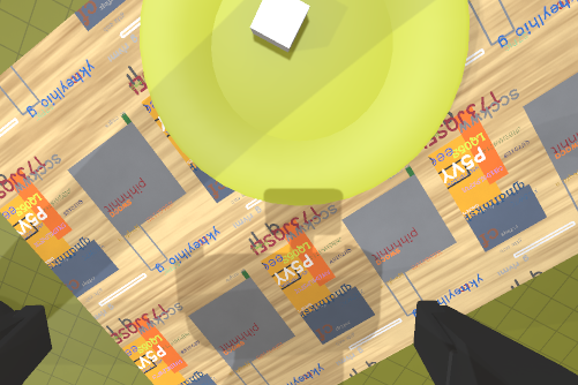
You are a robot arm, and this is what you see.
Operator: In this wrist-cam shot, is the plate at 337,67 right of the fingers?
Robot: Yes.
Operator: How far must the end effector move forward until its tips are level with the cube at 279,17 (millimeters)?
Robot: 210mm.
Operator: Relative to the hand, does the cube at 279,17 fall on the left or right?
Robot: Right.
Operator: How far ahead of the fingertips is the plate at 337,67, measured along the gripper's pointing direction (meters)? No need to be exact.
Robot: 0.24m.
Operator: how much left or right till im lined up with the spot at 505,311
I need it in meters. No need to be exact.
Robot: Right by 0.23m.
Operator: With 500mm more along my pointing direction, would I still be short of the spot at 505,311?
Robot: No.
